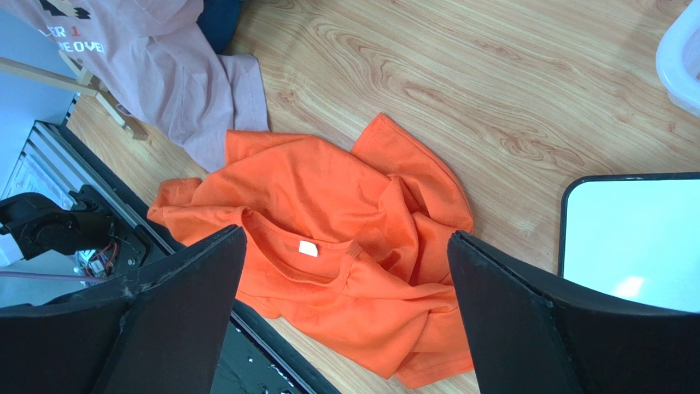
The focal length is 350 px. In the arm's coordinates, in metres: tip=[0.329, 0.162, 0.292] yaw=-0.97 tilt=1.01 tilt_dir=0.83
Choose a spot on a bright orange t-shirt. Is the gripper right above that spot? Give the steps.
Bright orange t-shirt: at (368, 201)
Spot straight below the gripper: (425, 230)
Error right in the picture ≈ -0.069 m
Error up in the picture ≈ 0.034 m
Picture right, in the arm's axes = (cos(yaw), sin(yaw)) = (cos(-0.97), sin(-0.97)) = (0.565, -0.825)
Picture up, in the arm's axes = (-sin(yaw), cos(yaw)) = (0.825, 0.565)
Move = error right * picture right + error up * picture up = -0.069 * (0.565, -0.825) + 0.034 * (0.825, 0.565) = (-0.011, 0.076) m
Goal = tip + move = (0.329, 0.162) + (-0.011, 0.076) = (0.318, 0.238) m
Length of the move = sqrt((-0.011)^2 + 0.076^2) = 0.077 m
Lined up (within 0.02 m)? 0.077 >= 0.02, so no
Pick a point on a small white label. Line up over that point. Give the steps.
Small white label: at (307, 248)
Spot straight below the gripper: (425, 230)
Error right in the picture ≈ -0.144 m
Error up in the picture ≈ -0.021 m
Picture right, in the arm's axes = (cos(yaw), sin(yaw)) = (cos(-0.97), sin(-0.97)) = (0.565, -0.825)
Picture up, in the arm's axes = (-sin(yaw), cos(yaw)) = (0.825, 0.565)
Move = error right * picture right + error up * picture up = -0.144 * (0.565, -0.825) + (-0.021) * (0.825, 0.565) = (-0.099, 0.107) m
Goal = tip + move = (0.329, 0.162) + (-0.099, 0.107) = (0.230, 0.269) m
Length of the move = sqrt((-0.099)^2 + 0.107^2) = 0.146 m
Lined up before moving (within 0.02 m)? 0.146 >= 0.02, so no
